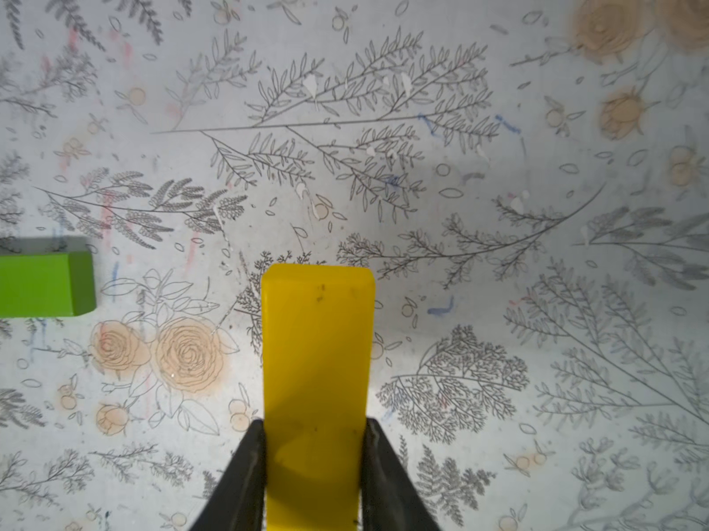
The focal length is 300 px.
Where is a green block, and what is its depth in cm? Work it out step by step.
Position in the image: (5, 284)
Opposite edges: (23, 254), (25, 316)
Size in pixels = sqrt((25 - 23)^2 + (316 - 254)^2) = 62 px
Real size ≈ 2.9 cm
Depth = focal length * real size / size in pixels = 300 * 2.9 / 62 = 14.0 cm
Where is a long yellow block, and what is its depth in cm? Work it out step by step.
Position in the image: (316, 299)
Opposite edges: (264, 397), (366, 397)
Size in pixels = 366 - 264 = 102 px
Real size ≈ 2.8 cm
Depth = focal length * real size / size in pixels = 300 * 2.8 / 102 = 8.2 cm
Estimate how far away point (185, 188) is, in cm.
15.3
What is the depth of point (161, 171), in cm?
15.3
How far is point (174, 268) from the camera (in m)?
0.157
